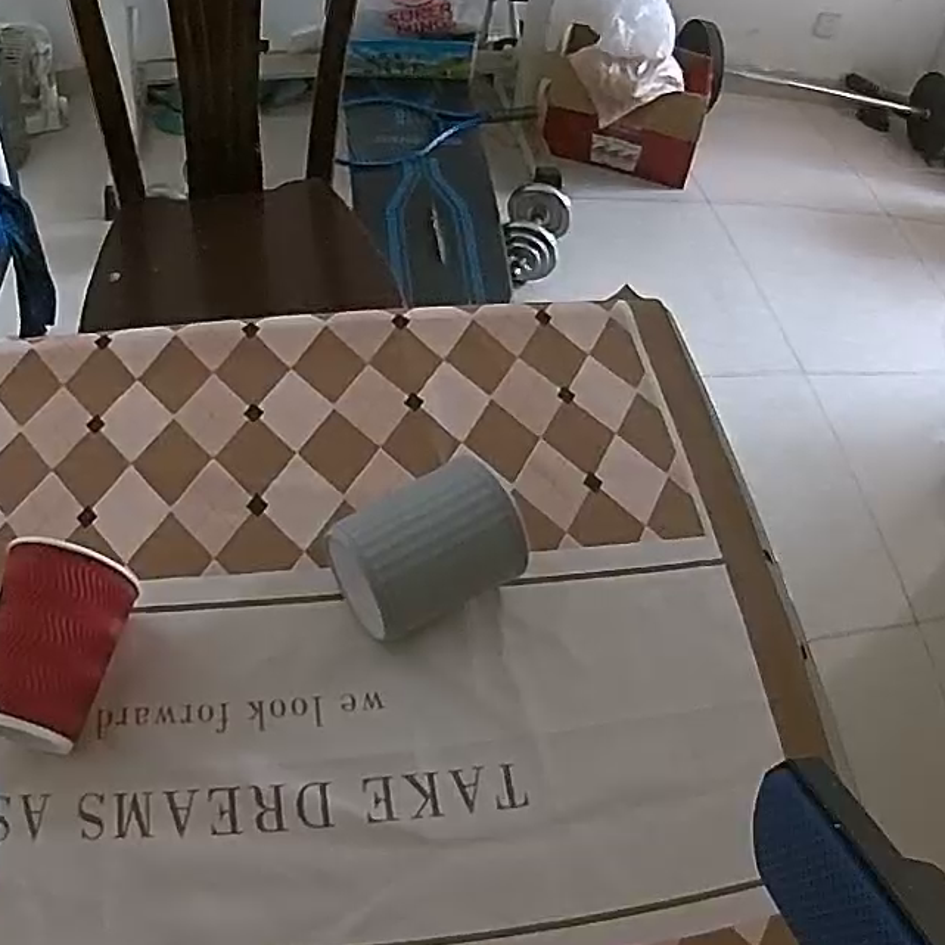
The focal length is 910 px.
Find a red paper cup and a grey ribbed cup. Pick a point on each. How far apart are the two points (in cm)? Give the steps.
Red paper cup: at (67, 602), depth ≈ 51.3 cm
Grey ribbed cup: at (443, 534), depth ≈ 53.4 cm
Difference across the image ≈ 22.5 cm
Depth difference = 53.4 - 51.3 = 2.1 cm
Straight-line distance = sqrt(difference across the image^2 + depth difference^2) = sqrt(22.5^2 + 2.1^2) = 22.6 cm
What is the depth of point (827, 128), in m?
2.43
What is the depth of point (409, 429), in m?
0.68
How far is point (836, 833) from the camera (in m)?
0.09
